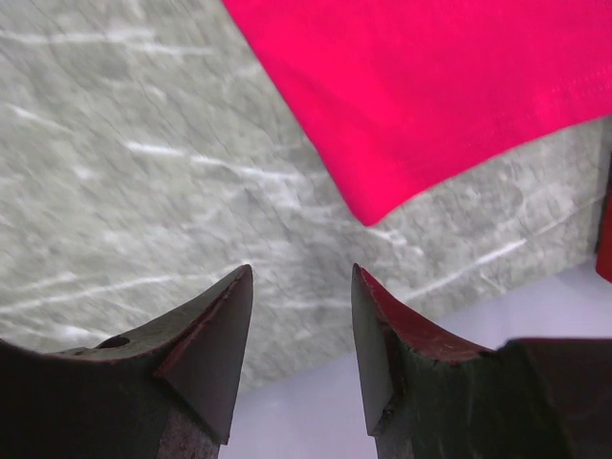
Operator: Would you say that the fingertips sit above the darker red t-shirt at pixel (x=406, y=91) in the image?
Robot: no
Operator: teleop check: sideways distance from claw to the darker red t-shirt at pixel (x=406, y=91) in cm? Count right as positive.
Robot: 4.7
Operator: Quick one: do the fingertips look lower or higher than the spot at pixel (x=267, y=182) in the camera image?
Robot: lower
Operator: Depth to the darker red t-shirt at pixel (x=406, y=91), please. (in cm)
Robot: 17.2
